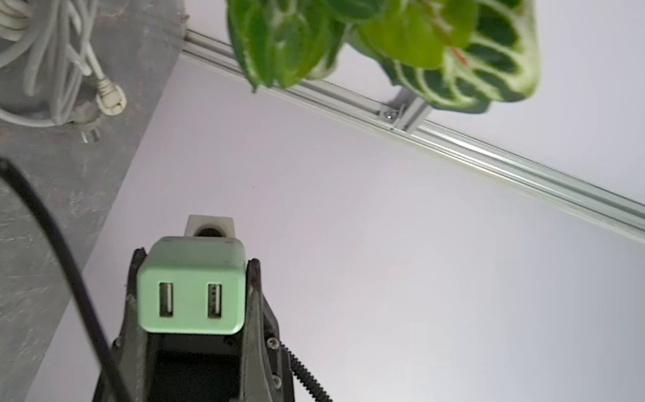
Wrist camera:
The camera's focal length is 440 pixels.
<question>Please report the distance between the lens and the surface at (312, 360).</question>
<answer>I'd estimate 706 millimetres.</answer>
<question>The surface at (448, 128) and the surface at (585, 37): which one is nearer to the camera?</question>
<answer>The surface at (585, 37) sits closer.</answer>
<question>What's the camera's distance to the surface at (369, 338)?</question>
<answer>Approximately 730 millimetres.</answer>
